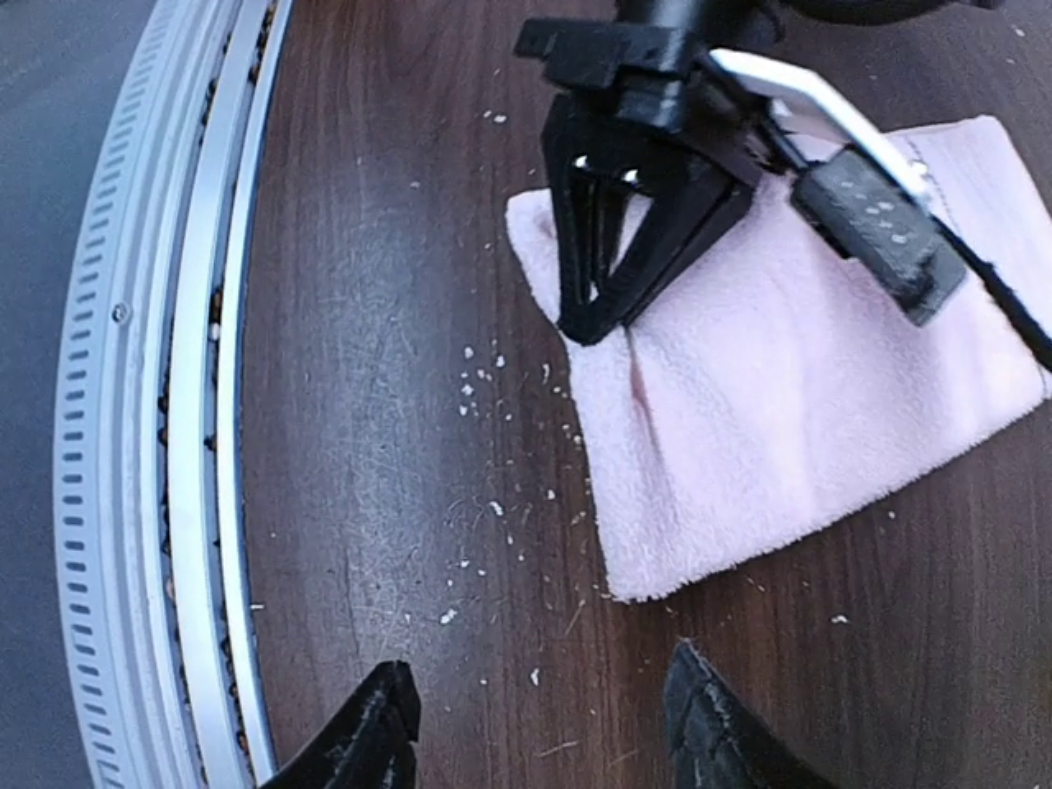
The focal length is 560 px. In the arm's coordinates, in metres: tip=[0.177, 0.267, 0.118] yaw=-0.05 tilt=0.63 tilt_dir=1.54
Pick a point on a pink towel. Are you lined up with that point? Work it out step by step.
Pink towel: at (773, 398)
Going straight down, the gripper lands at: (547, 599)
Offset right in the picture: about 0.086 m
Offset up in the picture: about 0.071 m
Picture right, in the arm's axes = (cos(yaw), sin(yaw)) = (cos(-0.05), sin(-0.05)) = (0.999, -0.050)
Picture up, in the arm's axes = (-sin(yaw), cos(yaw)) = (0.050, 0.999)
Move = offset right * picture right + offset up * picture up = 0.086 * (0.999, -0.050) + 0.071 * (0.050, 0.999) = (0.089, 0.067) m
New position = tip + move = (0.177, 0.267) + (0.089, 0.067) = (0.266, 0.334) m
Length of the move = sqrt(0.089^2 + 0.067^2) = 0.111 m
Lined up (within 0.02 m)? 0.111 >= 0.02, so no
